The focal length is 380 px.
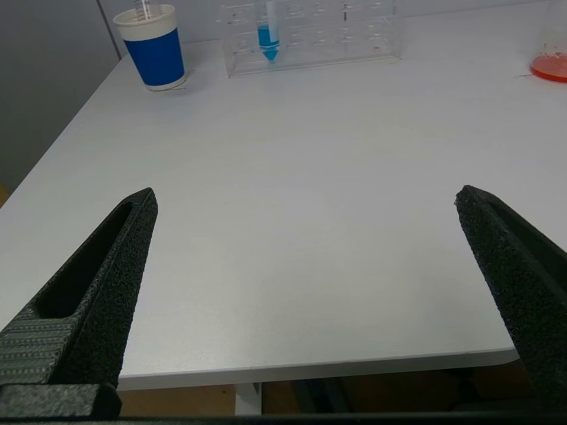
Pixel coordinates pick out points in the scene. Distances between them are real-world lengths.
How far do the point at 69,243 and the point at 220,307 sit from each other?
0.506 feet

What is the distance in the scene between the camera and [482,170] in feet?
1.042

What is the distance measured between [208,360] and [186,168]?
20.3cm

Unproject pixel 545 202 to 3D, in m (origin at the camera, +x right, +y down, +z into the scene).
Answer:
(0.196, -0.008, 0.283)

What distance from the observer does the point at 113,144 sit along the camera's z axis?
42.3cm

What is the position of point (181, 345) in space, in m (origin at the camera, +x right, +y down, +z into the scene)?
(-0.063, 0.081, 0.233)

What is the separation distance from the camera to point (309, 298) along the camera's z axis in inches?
9.69

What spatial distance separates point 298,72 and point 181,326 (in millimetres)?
380

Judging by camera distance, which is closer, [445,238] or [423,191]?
[445,238]

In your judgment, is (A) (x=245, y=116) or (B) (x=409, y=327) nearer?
(B) (x=409, y=327)

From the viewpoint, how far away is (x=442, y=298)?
0.235 metres

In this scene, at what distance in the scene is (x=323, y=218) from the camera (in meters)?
0.298

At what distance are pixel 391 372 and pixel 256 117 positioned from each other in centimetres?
30.4

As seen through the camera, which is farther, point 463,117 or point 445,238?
point 463,117

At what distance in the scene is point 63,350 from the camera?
0.221 ft

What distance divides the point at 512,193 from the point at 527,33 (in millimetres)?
360

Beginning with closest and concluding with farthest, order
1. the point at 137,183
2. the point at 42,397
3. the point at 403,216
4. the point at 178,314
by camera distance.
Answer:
the point at 42,397 → the point at 178,314 → the point at 403,216 → the point at 137,183

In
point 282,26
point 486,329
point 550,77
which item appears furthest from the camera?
point 282,26

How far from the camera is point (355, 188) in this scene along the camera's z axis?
0.320m

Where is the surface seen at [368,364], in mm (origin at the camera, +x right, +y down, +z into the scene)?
(48, 86, 215)

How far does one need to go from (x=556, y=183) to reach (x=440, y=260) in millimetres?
127

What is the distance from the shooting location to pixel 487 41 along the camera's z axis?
0.513 m

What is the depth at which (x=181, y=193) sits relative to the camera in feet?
1.126
